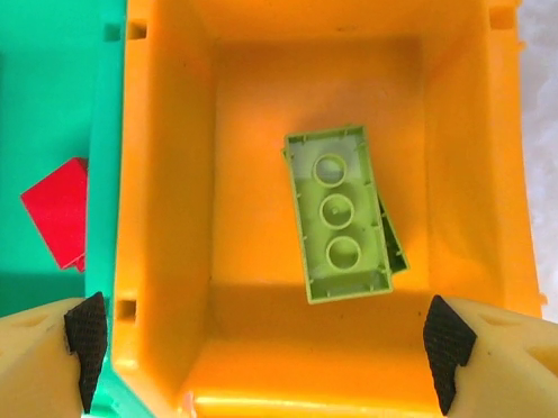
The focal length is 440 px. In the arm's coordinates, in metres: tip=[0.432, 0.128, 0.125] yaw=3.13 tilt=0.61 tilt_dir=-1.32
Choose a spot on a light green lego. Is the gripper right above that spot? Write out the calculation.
Light green lego: pixel (339, 217)
Where the gripper would land: (297, 274)
Offset right in the picture ≈ 0.016 m
Offset up in the picture ≈ 0.021 m
Picture right, in the arm's axes = (cos(yaw), sin(yaw)) = (cos(3.13), sin(3.13)) = (-1.000, 0.012)
Picture up, in the arm's axes = (-sin(yaw), cos(yaw)) = (-0.012, -1.000)
Move = offset right · picture right + offset up · picture up = 0.016 · (-1.000, 0.012) + 0.021 · (-0.012, -1.000) = (-0.016, -0.021) m
Target = tip + move = (0.432, 0.128) + (-0.016, -0.021) = (0.416, 0.107) m
Distance to move = √((-0.016)² + (-0.021)²) = 0.026 m
Lined up (within 0.02 m)? 0.026 ≥ 0.02, so no
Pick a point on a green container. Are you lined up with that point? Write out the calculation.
Green container: pixel (15, 26)
Where the gripper would land: (297, 274)
Offset right in the picture ≈ -0.130 m
Offset up in the picture ≈ 0.110 m
Picture right, in the arm's axes = (cos(yaw), sin(yaw)) = (cos(3.13), sin(3.13)) = (-1.000, 0.012)
Picture up, in the arm's axes = (-sin(yaw), cos(yaw)) = (-0.012, -1.000)
Move = offset right · picture right + offset up · picture up = -0.130 · (-1.000, 0.012) + 0.110 · (-0.012, -1.000) = (0.129, -0.112) m
Target = tip + move = (0.432, 0.128) + (0.129, -0.112) = (0.561, 0.016) m
Distance to move = √(0.129² + (-0.112)²) = 0.171 m
Lined up (within 0.02 m)? 0.171 ≥ 0.02, so no
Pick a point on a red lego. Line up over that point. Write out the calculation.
Red lego: pixel (60, 209)
Where the gripper would land: (297, 274)
Offset right in the picture ≈ -0.102 m
Offset up in the picture ≈ 0.026 m
Picture right, in the arm's axes = (cos(yaw), sin(yaw)) = (cos(3.13), sin(3.13)) = (-1.000, 0.012)
Picture up, in the arm's axes = (-sin(yaw), cos(yaw)) = (-0.012, -1.000)
Move = offset right · picture right + offset up · picture up = -0.102 · (-1.000, 0.012) + 0.026 · (-0.012, -1.000) = (0.102, -0.027) m
Target = tip + move = (0.432, 0.128) + (0.102, -0.027) = (0.534, 0.101) m
Distance to move = √(0.102² + (-0.027)²) = 0.106 m
Lined up before moving (within 0.02 m)? 0.106 ≥ 0.02, so no
